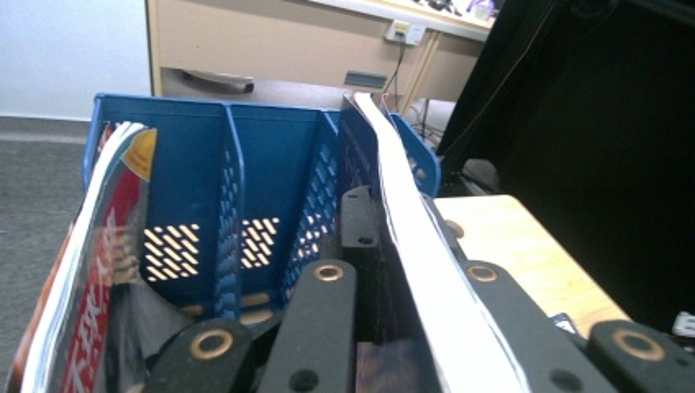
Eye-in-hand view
What's the distance from my viewpoint to the point at <308, 45> in m?
1.49 meters
distance camera the point at <48, 41>
Give it in m.
1.17 meters
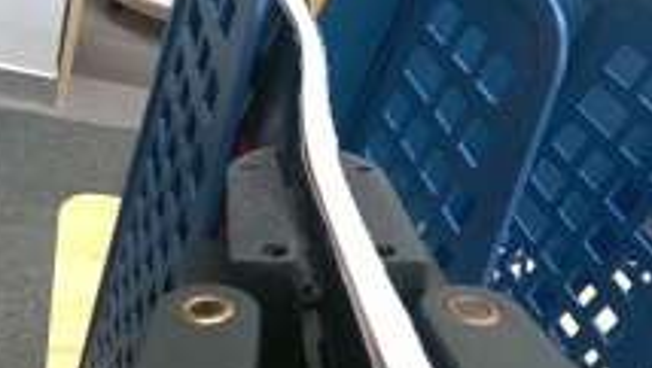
What's the distance from my viewpoint to the point at <391, 117> in m?
0.25 meters
distance camera the point at <83, 256>
Give it in m.
0.41 meters
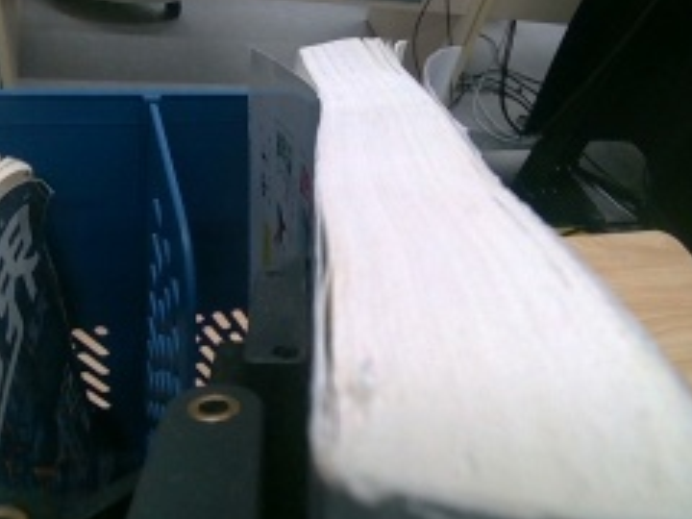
What's the distance from my viewpoint to the point at <410, 27> in m?
1.69 meters
distance camera the point at <621, 4>
Give it in m.
1.44 meters
